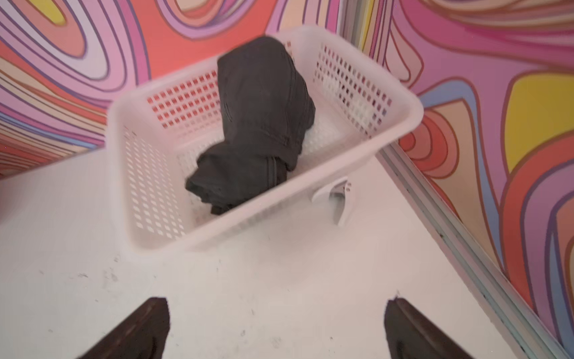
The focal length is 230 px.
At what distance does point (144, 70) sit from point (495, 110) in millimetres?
512

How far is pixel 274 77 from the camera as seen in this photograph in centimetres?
28.6

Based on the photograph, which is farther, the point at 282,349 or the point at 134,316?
the point at 282,349

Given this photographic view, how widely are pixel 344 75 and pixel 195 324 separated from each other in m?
0.373

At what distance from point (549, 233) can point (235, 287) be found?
0.343 meters

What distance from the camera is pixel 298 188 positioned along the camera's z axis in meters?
0.217

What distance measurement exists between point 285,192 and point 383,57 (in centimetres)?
32.8

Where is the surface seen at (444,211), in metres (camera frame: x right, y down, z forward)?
(0.239, 0.046, 0.343)

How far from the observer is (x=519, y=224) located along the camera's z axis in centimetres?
25.6

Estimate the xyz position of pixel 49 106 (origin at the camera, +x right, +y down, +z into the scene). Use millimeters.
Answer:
(-419, -120, 395)

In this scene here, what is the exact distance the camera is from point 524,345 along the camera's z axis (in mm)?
245

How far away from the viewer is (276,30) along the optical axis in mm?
421

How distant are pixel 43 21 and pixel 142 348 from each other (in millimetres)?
470

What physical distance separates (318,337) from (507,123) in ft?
0.958

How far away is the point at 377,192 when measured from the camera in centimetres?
32.9

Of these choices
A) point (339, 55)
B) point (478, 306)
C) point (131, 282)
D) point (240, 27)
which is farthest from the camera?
point (240, 27)

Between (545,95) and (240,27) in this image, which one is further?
(240,27)

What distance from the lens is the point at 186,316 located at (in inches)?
10.32

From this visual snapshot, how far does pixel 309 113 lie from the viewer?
346 millimetres

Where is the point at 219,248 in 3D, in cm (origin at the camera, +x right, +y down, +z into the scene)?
(-9.2, 8.7, 30.3)

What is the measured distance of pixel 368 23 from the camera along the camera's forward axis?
0.412 m

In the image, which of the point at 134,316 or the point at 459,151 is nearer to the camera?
the point at 134,316

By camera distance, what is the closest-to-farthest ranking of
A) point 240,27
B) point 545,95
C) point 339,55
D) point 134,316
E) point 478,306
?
point 134,316
point 545,95
point 478,306
point 339,55
point 240,27
